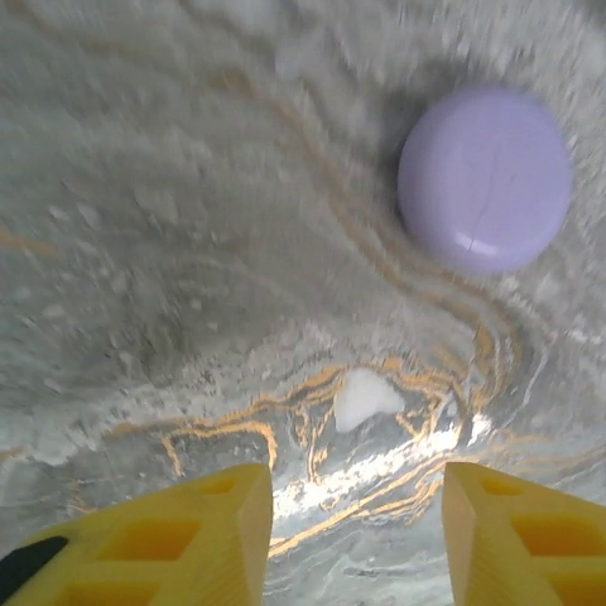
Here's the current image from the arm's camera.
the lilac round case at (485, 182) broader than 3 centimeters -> yep
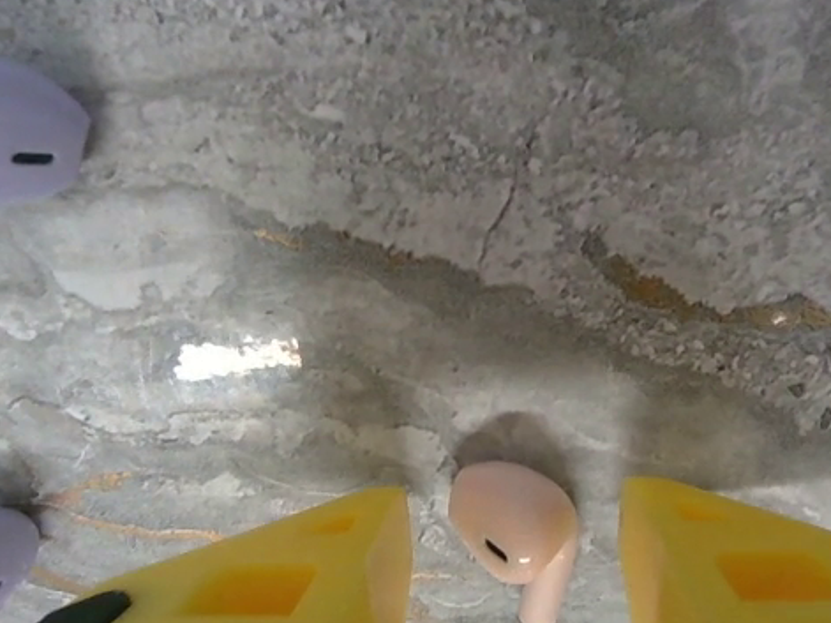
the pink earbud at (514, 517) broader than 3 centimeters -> nope
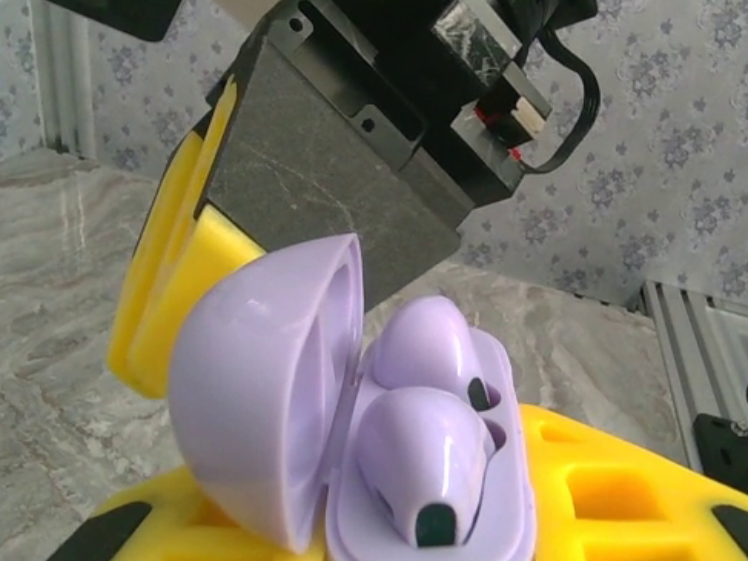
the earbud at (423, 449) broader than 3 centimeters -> nope
